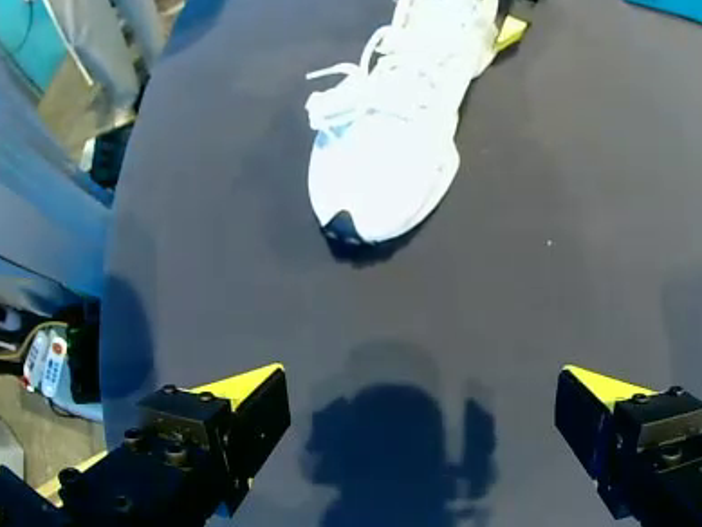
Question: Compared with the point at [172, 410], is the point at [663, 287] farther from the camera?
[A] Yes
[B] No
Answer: [A] Yes

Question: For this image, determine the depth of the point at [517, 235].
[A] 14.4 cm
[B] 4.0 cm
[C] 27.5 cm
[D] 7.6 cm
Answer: [C] 27.5 cm

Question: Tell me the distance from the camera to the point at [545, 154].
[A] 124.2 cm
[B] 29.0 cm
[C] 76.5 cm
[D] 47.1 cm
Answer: [B] 29.0 cm

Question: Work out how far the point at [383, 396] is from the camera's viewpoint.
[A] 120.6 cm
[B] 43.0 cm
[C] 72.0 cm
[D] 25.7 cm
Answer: [D] 25.7 cm

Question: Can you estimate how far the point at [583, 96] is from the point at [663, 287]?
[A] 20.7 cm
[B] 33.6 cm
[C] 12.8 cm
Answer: [A] 20.7 cm

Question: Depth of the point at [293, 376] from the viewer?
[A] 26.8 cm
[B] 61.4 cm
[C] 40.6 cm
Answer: [A] 26.8 cm

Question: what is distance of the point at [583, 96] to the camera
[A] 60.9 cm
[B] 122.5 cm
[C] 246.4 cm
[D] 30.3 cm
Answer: [D] 30.3 cm

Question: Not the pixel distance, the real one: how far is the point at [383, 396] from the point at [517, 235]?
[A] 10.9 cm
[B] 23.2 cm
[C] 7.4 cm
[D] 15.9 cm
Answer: [D] 15.9 cm

